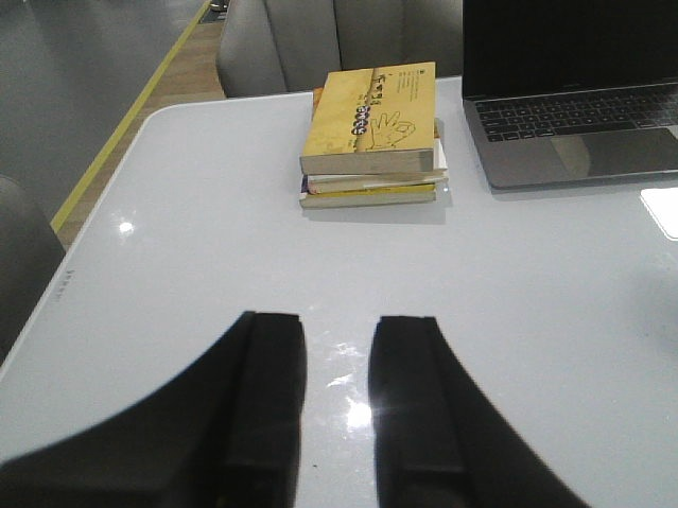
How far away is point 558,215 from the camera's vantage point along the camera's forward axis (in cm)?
54.0

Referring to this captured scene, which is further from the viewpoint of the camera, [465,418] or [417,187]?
[417,187]

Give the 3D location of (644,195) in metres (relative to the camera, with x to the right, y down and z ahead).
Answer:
(0.320, -0.061, 0.547)

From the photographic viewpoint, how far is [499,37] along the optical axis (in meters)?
0.67

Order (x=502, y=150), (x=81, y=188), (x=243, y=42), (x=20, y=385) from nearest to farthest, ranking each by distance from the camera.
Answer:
(x=20, y=385)
(x=502, y=150)
(x=243, y=42)
(x=81, y=188)

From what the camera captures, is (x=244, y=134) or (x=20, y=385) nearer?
(x=20, y=385)

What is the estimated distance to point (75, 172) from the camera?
211.8cm

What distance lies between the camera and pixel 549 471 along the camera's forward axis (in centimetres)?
7.2

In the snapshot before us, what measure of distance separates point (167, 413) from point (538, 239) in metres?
0.50

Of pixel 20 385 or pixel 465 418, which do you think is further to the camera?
pixel 20 385

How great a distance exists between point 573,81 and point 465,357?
474 mm

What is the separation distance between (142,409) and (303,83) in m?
1.05

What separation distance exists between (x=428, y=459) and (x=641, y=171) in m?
0.59

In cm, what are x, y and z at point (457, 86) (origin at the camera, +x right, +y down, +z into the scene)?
(17.8, -25.2, 77.3)

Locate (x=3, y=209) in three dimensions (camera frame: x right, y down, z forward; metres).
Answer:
(-0.435, -0.058, 0.681)

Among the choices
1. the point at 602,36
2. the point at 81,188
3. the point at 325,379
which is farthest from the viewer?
the point at 81,188

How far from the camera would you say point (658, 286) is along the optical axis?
458 millimetres

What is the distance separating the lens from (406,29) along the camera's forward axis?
998 mm

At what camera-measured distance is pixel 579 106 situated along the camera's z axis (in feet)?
2.21

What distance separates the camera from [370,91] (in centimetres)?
65.0

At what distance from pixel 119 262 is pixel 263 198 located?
174 mm

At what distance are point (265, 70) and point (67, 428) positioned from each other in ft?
2.49

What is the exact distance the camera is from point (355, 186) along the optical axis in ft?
1.90
